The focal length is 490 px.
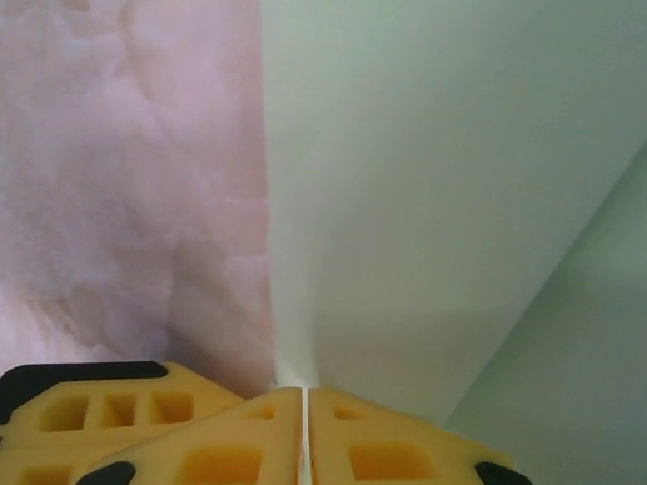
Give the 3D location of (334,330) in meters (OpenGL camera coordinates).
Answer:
(0.002, -0.018, -0.101)

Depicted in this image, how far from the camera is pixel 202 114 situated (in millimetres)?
103

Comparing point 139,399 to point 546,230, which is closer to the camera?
point 546,230

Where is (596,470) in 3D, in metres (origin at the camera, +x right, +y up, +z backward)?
(0.041, -0.035, -0.077)

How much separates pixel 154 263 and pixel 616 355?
109mm

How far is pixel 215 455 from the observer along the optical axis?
0.07 m

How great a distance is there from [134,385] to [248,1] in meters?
0.09

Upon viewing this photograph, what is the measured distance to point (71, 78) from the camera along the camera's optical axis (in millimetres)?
130

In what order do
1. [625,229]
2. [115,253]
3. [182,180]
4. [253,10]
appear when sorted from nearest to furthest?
[625,229] → [253,10] → [182,180] → [115,253]

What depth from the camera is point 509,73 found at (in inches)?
2.58

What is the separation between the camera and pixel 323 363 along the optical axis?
106mm

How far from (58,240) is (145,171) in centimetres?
6.8

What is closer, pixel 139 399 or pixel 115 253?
pixel 139 399

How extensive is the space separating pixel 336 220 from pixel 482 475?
0.05 m

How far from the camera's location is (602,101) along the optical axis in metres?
0.06

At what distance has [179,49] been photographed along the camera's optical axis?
101 millimetres

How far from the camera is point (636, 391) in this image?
0.07 meters

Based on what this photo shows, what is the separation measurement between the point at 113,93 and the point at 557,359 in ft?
0.37

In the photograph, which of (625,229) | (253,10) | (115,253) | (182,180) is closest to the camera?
(625,229)

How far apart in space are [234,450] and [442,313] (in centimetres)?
3.9

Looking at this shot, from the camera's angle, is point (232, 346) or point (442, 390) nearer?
point (442, 390)

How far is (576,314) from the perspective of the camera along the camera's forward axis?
2.78 inches

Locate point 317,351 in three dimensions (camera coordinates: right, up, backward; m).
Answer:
(-0.001, -0.023, -0.106)
